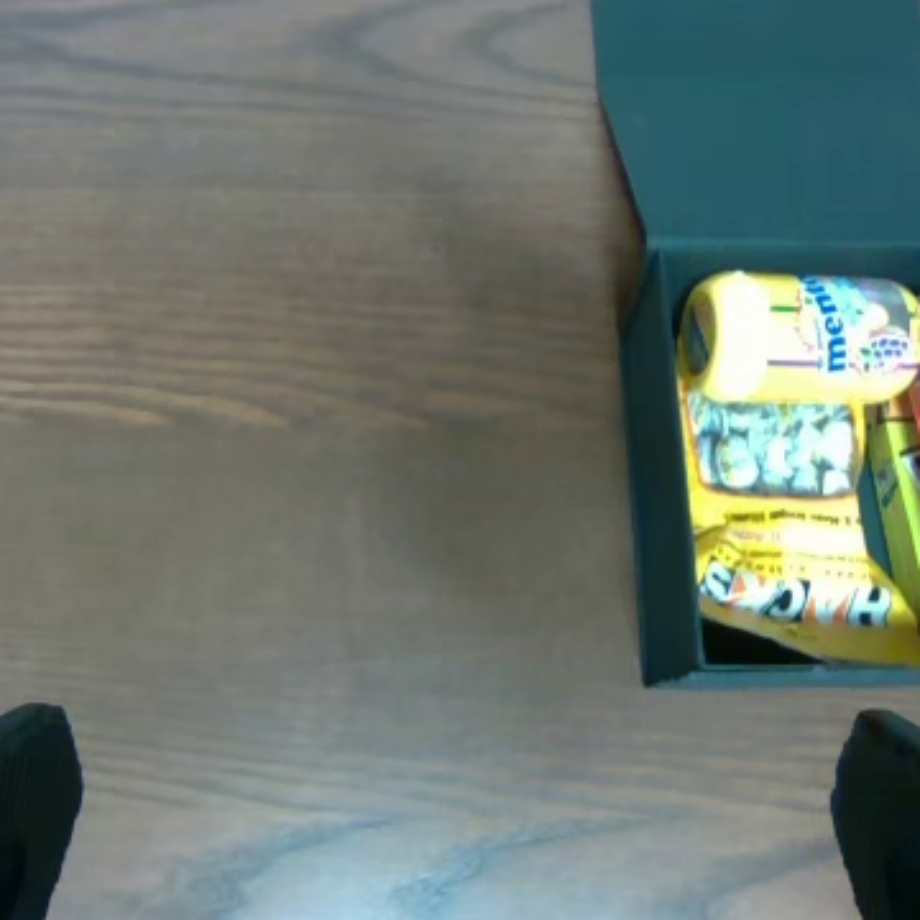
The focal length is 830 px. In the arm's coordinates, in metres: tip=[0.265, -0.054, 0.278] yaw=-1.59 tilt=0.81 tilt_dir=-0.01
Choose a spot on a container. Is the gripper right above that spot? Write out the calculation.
Container: pixel (660, 486)
Where the gripper would land: (448, 762)
Offset right in the picture ~ 0.089 m
Offset up in the picture ~ 0.112 m
Picture right, in the arm's axes = (cos(yaw), sin(yaw)) = (cos(-1.59), sin(-1.59)) = (-0.019, -1.000)
Picture up, in the arm's axes = (-sin(yaw), cos(yaw)) = (1.000, -0.019)
Move = offset right * picture right + offset up * picture up = 0.089 * (-0.019, -1.000) + 0.112 * (1.000, -0.019) = (0.110, -0.091) m
New position = tip + move = (0.265, -0.054) + (0.110, -0.091) = (0.375, -0.145) m
Length of the move = sqrt(0.110**2 + (-0.091)**2) = 0.143 m
Lined up (within 0.02 m)? 0.143 >= 0.02, so no
